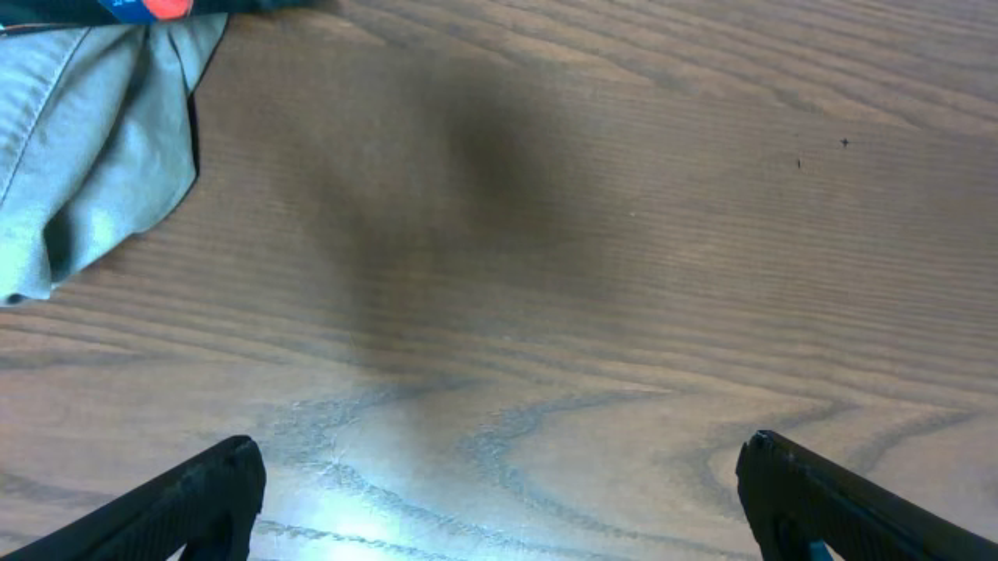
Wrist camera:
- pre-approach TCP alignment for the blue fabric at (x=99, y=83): 171 mm left, 54 mm up
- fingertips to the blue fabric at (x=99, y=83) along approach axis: 157 mm
